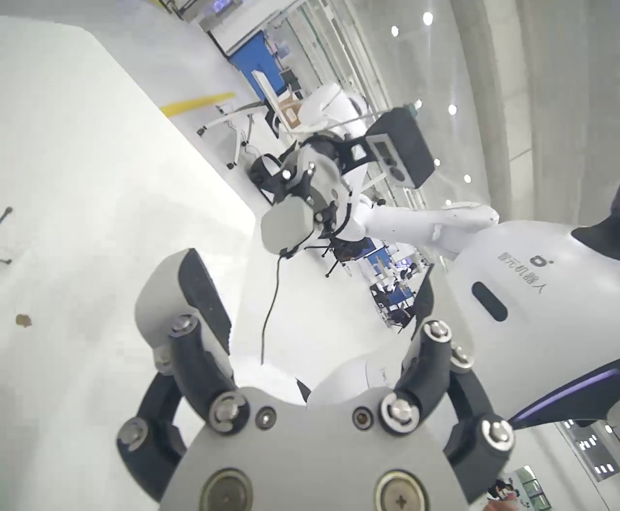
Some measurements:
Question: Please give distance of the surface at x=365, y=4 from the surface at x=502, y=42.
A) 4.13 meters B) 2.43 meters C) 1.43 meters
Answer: B) 2.43 meters

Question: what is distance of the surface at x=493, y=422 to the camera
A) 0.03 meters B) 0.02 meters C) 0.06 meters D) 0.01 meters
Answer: C) 0.06 meters

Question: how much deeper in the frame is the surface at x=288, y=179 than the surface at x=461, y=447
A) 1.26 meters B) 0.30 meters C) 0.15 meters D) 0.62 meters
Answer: C) 0.15 meters

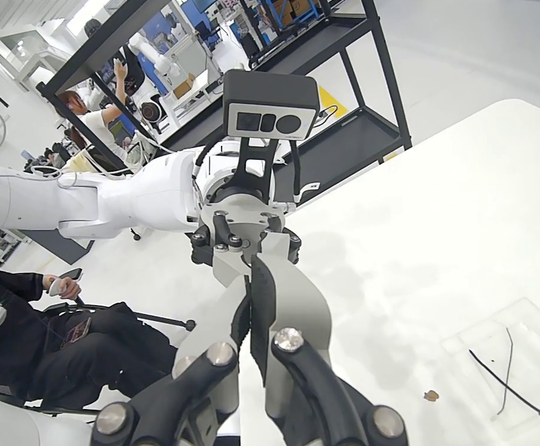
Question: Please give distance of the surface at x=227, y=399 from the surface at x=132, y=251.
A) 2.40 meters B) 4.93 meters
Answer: A) 2.40 meters

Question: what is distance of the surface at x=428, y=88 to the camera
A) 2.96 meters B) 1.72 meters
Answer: B) 1.72 meters

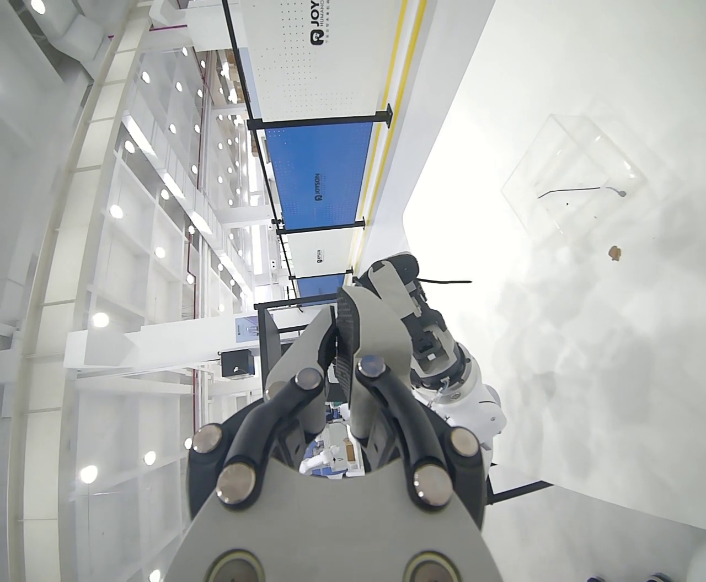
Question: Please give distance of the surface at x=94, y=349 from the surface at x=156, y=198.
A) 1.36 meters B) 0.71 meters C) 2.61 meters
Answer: C) 2.61 meters

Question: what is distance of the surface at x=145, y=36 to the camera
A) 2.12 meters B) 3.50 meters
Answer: B) 3.50 meters

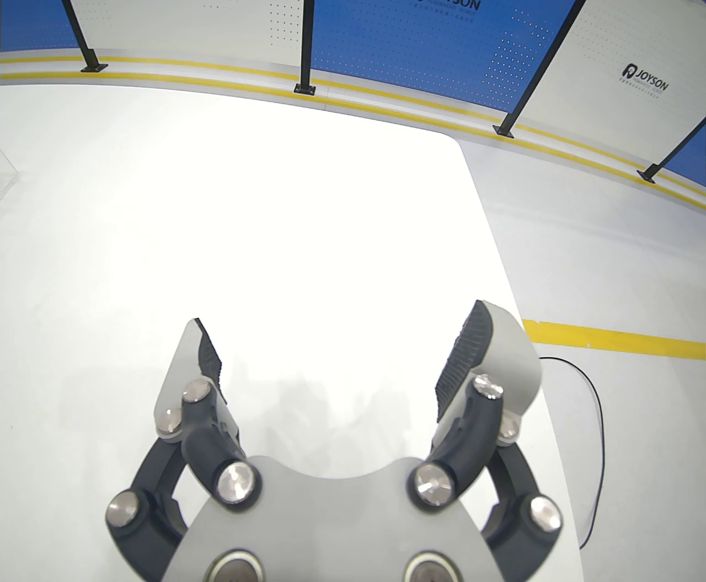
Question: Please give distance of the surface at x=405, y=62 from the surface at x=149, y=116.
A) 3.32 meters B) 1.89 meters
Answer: B) 1.89 meters

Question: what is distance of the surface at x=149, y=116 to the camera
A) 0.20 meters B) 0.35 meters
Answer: B) 0.35 meters

